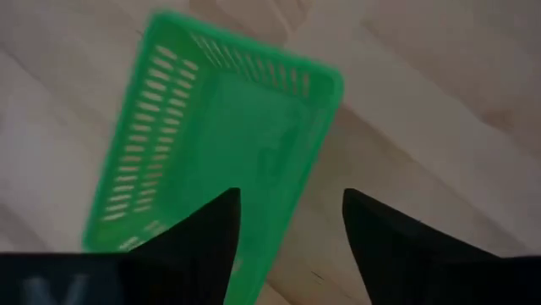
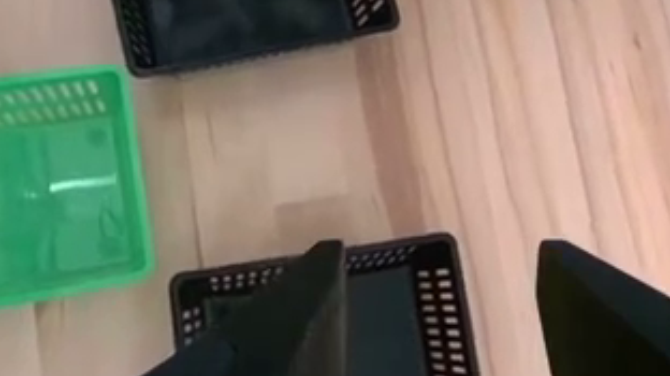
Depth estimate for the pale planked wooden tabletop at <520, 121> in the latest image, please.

approx. 18.3 inches

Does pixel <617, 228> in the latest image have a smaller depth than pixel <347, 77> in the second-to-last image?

no

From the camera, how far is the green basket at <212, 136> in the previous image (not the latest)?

approx. 8.2 inches

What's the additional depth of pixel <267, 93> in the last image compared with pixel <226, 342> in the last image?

approx. 14.4 inches

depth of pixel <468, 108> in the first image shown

approx. 7.0 inches

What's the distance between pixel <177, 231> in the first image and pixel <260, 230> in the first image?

approx. 5.7 inches

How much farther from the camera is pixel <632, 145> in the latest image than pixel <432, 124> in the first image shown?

11.6 inches

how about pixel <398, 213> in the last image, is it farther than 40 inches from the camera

no

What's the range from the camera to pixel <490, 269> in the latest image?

approx. 17.6 inches

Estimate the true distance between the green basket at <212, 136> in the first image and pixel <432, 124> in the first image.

approx. 6.1 inches

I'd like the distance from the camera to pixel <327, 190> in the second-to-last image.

approx. 7.8 inches

